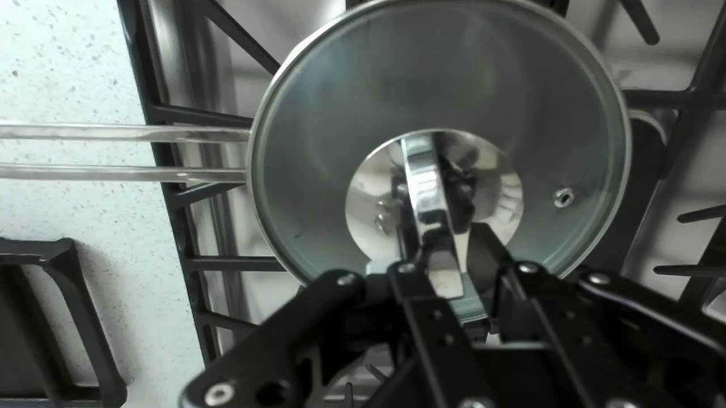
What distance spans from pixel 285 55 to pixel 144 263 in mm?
244

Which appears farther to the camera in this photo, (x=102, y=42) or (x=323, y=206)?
(x=102, y=42)

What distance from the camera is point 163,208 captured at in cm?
37.5

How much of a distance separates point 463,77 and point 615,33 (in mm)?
212

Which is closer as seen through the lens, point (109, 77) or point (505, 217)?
point (505, 217)

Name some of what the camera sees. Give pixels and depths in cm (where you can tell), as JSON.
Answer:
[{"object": "arched handle", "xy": [426, 183], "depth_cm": 16.8}, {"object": "metal-rimmed glass lid", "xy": [438, 108]}, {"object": "round vent", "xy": [563, 197], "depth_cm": 19.2}]

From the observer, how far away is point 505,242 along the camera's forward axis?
0.656 feet

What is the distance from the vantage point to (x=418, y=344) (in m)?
0.09

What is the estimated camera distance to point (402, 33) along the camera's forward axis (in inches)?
6.12

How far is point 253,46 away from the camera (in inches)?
10.30

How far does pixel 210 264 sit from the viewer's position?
356mm

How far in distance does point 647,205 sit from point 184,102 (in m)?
0.41

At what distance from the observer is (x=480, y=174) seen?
0.601 ft

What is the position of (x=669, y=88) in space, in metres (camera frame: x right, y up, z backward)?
(0.230, 0.089, -0.316)

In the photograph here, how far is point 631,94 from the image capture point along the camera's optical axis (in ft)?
0.94

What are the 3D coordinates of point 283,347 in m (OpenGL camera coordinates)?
(-0.018, -0.031, -0.092)

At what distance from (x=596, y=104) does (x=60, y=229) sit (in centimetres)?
43.8

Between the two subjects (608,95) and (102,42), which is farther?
(102,42)
